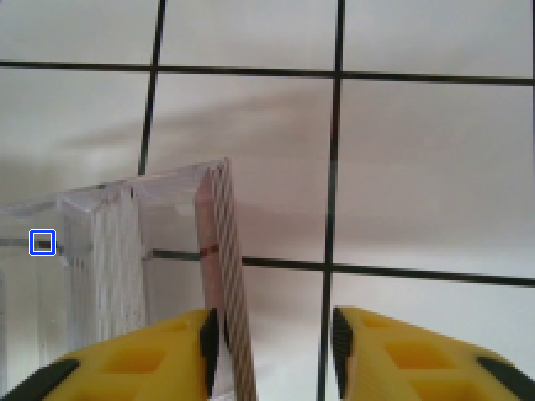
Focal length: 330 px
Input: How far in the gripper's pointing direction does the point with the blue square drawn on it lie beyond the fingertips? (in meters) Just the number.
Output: 0.077
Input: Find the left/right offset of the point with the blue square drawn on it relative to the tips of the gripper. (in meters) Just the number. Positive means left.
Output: +0.121
